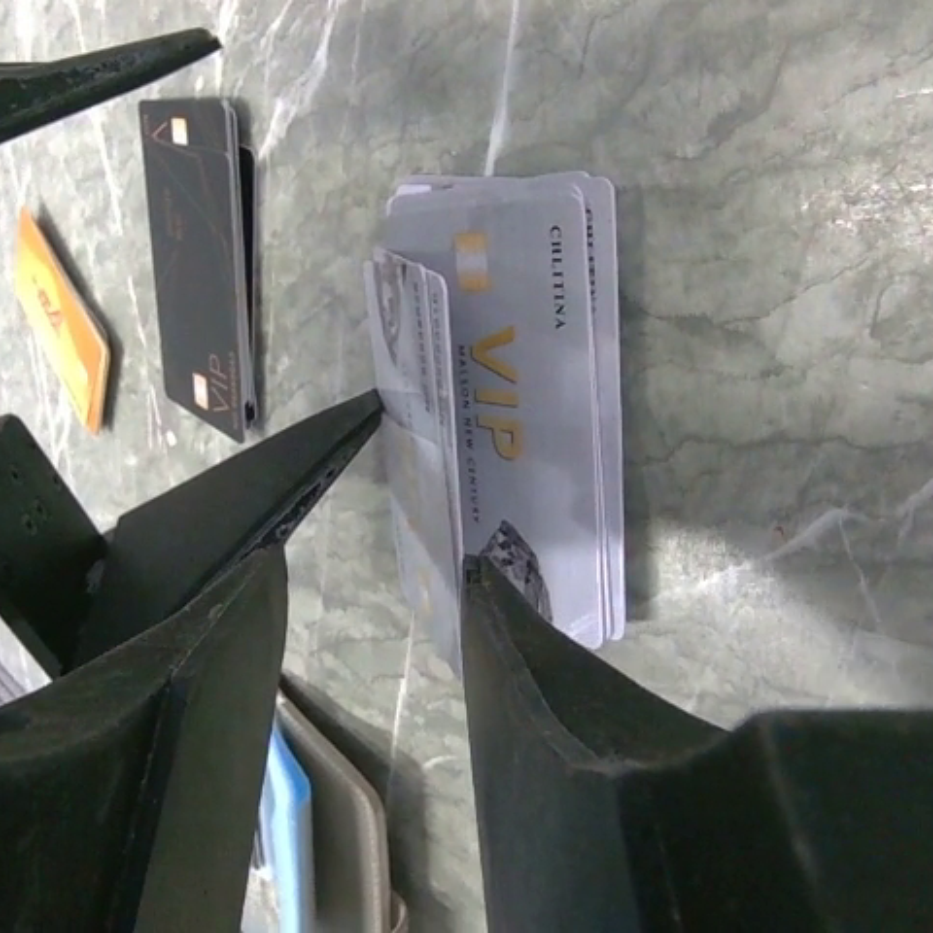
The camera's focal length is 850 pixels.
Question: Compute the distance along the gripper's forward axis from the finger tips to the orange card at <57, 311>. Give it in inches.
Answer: approximately 8 in

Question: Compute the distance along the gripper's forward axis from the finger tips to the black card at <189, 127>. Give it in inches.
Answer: approximately 6 in

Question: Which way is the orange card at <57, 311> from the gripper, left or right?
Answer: left

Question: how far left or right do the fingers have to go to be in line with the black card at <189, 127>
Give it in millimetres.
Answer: 55 mm left

